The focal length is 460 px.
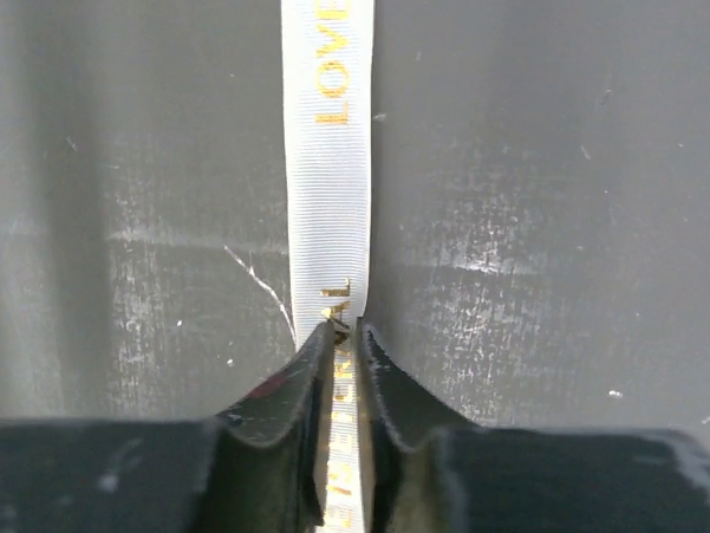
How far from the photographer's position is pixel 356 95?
130 mm

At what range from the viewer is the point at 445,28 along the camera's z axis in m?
0.125

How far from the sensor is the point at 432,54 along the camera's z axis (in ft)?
0.416

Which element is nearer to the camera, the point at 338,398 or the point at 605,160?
the point at 605,160

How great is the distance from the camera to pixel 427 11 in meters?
0.124

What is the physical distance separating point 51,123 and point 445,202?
0.119 meters

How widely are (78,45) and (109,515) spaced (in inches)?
5.55

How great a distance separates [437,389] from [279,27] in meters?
0.121

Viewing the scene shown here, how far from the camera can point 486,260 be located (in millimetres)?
142

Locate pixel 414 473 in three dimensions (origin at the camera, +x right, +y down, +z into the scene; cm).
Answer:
(0.6, 2.0, 4.4)

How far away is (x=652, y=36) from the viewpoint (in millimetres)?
124

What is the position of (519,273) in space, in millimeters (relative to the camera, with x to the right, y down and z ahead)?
(51, 2, 143)

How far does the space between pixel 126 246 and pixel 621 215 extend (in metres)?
0.152

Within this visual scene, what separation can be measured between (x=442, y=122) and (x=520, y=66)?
26 mm

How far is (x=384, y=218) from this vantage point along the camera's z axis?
14.0cm

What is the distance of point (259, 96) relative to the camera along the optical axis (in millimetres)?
131

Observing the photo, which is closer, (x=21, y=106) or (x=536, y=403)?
(x=21, y=106)

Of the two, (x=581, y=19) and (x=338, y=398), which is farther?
(x=338, y=398)

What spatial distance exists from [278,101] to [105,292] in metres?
0.083

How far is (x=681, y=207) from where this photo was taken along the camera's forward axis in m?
0.136

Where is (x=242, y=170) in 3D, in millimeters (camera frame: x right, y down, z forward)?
(-33, -28, 137)
